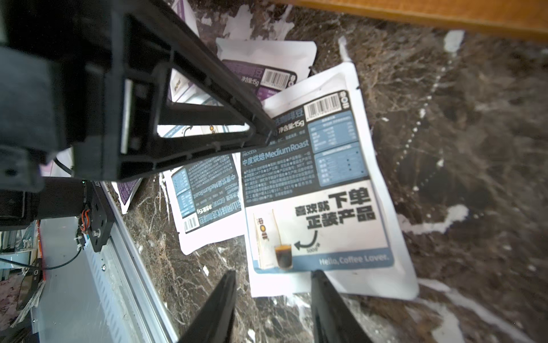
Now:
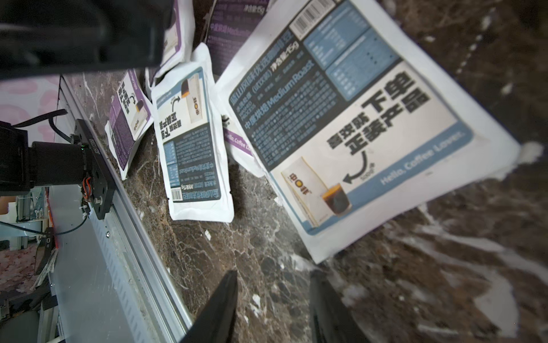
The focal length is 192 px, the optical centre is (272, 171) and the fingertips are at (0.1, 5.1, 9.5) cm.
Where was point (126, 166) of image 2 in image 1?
[128, 200]
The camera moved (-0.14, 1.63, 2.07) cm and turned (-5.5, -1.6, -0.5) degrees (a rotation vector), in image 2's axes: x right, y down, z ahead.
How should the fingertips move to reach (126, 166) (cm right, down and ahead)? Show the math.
Same point in image 1: (128, 200)
Lens distortion: small, but non-square pixels can throw off triangulation
Depth: about 23.8 cm
Right of the camera = (x - centre x) * depth / focal length = (126 - 272) * 23.8 / 192 = -18.1 cm
Down from the camera = (y - centre y) * depth / focal length = (166 - 171) * 23.8 / 192 = -0.6 cm
From the fingertips = (right, down, depth) - fingertips = (-18.1, -0.6, 23.8) - (0.1, 5.1, 9.5) = (-18.2, -5.7, 14.3) cm
If I closed now, would that point be between the fingertips? no
